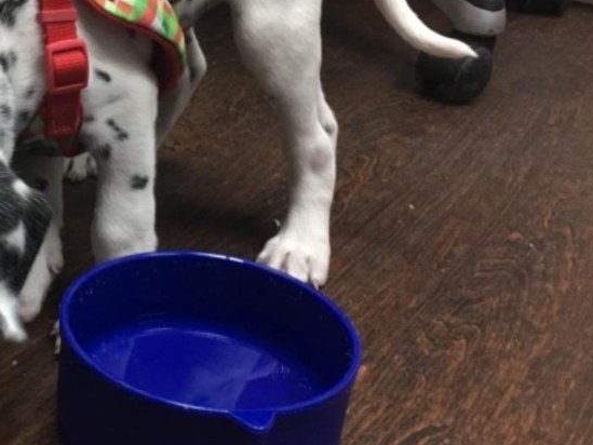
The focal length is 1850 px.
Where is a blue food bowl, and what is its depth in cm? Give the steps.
Location: (204, 380)
Opposite edges: (62, 351), (347, 408)
Span in the image = sqrt((347 - 62)^2 + (408 - 351)^2) = 291 px
Real span ≈ 15.1 cm
Distance from the camera = focal length * real span / span in the image = 1850 * 15.1 / 291 = 96.0 cm
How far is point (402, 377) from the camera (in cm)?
101.7
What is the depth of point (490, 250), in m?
1.172
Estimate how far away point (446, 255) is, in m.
1.160
